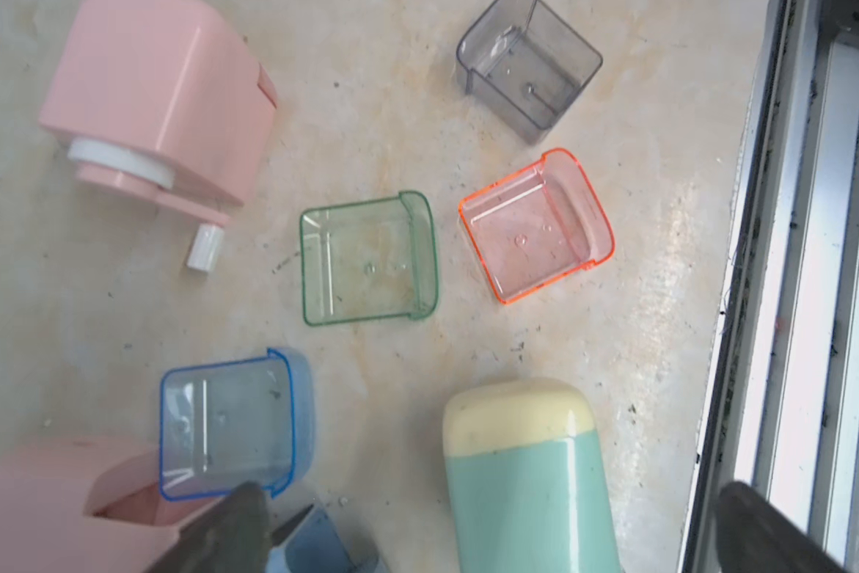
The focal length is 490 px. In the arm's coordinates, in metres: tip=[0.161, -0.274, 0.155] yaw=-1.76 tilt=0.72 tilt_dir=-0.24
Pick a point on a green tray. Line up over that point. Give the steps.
Green tray: pixel (366, 258)
Spot straight below the gripper: (469, 438)
Gap right in the image ≈ -0.049 m
Gap up in the image ≈ 0.068 m
Image right, in the arm's axes = (cos(yaw), sin(yaw)) = (cos(-1.76), sin(-1.76)) = (-0.188, -0.982)
Image up, in the arm's axes = (-sin(yaw), cos(yaw)) = (0.982, -0.188)
Move = gap right × image right + gap up × image up = -0.049 × (-0.188, -0.982) + 0.068 × (0.982, -0.188) = (0.076, 0.035) m
Goal = tip + move = (0.161, -0.274) + (0.076, 0.035) = (0.237, -0.239) m
Length of the move = √(0.076² + 0.035²) = 0.084 m
Lined up already (within 0.02 m)? 0.084 ≥ 0.02, so no
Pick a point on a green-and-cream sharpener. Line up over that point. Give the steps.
Green-and-cream sharpener: pixel (524, 514)
Spot straight below the gripper: (469, 438)
Gap right in the image ≈ 0.018 m
Gap up in the image ≈ -0.021 m
Image right, in the arm's axes = (cos(yaw), sin(yaw)) = (cos(-1.76), sin(-1.76)) = (-0.188, -0.982)
Image up, in the arm's axes = (-sin(yaw), cos(yaw)) = (0.982, -0.188)
Move = gap right × image right + gap up × image up = 0.018 × (-0.188, -0.982) + (-0.021) × (0.982, -0.188) = (-0.024, -0.014) m
Goal = tip + move = (0.161, -0.274) + (-0.024, -0.014) = (0.137, -0.288) m
Length of the move = √((-0.024)² + (-0.014)²) = 0.028 m
Lined up already (within 0.02 m)? 0.028 ≥ 0.02, so no
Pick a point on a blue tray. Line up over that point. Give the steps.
Blue tray: pixel (228, 422)
Spot straight below the gripper: (469, 438)
Gap right in the image ≈ -0.107 m
Gap up in the image ≈ -0.002 m
Image right, in the arm's axes = (cos(yaw), sin(yaw)) = (cos(-1.76), sin(-1.76)) = (-0.188, -0.982)
Image up, in the arm's axes = (-sin(yaw), cos(yaw)) = (0.982, -0.188)
Move = gap right × image right + gap up × image up = -0.107 × (-0.188, -0.982) + (-0.002) × (0.982, -0.188) = (0.018, 0.105) m
Goal = tip + move = (0.161, -0.274) + (0.018, 0.105) = (0.179, -0.169) m
Length of the move = √(0.018² + 0.105²) = 0.107 m
Lined up already (within 0.02 m)? 0.107 ≥ 0.02, so no
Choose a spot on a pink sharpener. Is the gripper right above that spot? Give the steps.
Pink sharpener: pixel (158, 87)
Spot straight below the gripper: (469, 438)
Gap right in the image ≈ -0.114 m
Gap up in the image ≈ 0.115 m
Image right, in the arm's axes = (cos(yaw), sin(yaw)) = (cos(-1.76), sin(-1.76)) = (-0.188, -0.982)
Image up, in the arm's axes = (-sin(yaw), cos(yaw)) = (0.982, -0.188)
Move = gap right × image right + gap up × image up = -0.114 × (-0.188, -0.982) + 0.115 × (0.982, -0.188) = (0.134, 0.090) m
Goal = tip + move = (0.161, -0.274) + (0.134, 0.090) = (0.295, -0.184) m
Length of the move = √(0.134² + 0.090²) = 0.161 m
Lined up (within 0.02 m)? 0.161 ≥ 0.02, so no
